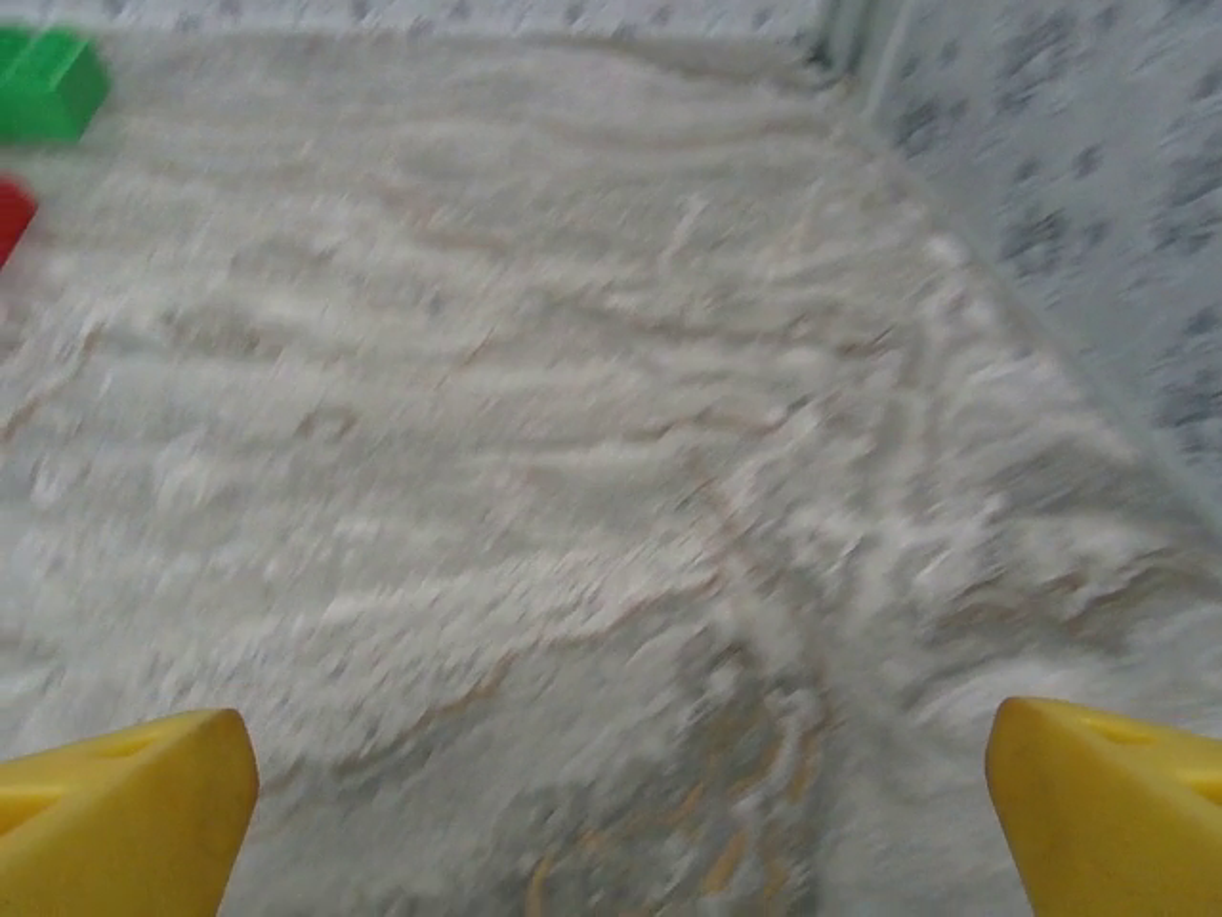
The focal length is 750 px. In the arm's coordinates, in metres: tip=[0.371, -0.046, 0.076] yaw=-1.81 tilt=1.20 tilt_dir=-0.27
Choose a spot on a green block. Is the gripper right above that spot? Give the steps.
Green block: pixel (52, 75)
Spot straight below the gripper: (592, 871)
Error right in the picture ≈ -0.201 m
Error up in the picture ≈ 0.246 m
Picture right, in the arm's axes = (cos(yaw), sin(yaw)) = (cos(-1.81), sin(-1.81)) = (-0.237, -0.972)
Picture up, in the arm's axes = (-sin(yaw), cos(yaw)) = (0.972, -0.237)
Move = error right × picture right + error up × picture up = -0.201 × (-0.237, -0.972) + 0.246 × (0.972, -0.237) = (0.287, 0.137) m
Goal = tip + move = (0.371, -0.046) + (0.287, 0.137) = (0.658, 0.091) m
Length of the move = √(0.287² + 0.137²) = 0.318 m
Lined up (within 0.02 m)? 0.318 ≥ 0.02, so no
